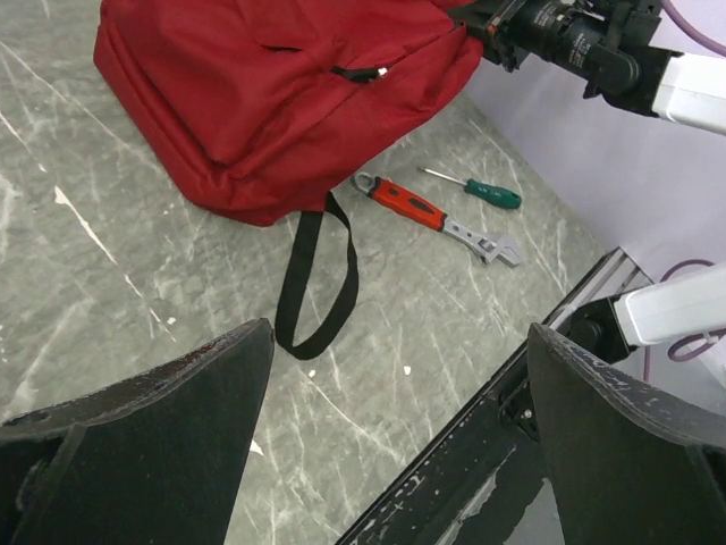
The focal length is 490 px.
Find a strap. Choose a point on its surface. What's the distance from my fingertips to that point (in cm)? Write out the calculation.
Where the fingertips would meet: at (398, 333), depth: about 14.9 cm
Strap: at (304, 351), depth: about 50.3 cm
Forward = object depth - fingertip depth = 50.3 - 14.9 = 35.4 cm
Right of the fingertips: about -11.1 cm
Down from the fingertips: about 6.0 cm
Straight-line distance = sqrt(forward^2 + right^2 + down^2) = sqrt(35.4^2 + (-11.1)^2 + 6.0^2) = 37.6 cm
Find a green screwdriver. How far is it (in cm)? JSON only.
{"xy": [501, 198], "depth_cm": 71.5}
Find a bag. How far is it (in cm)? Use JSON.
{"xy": [270, 90], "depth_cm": 43.8}
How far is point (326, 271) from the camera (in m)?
0.558
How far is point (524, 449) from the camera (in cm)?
55.9
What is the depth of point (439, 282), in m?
0.621
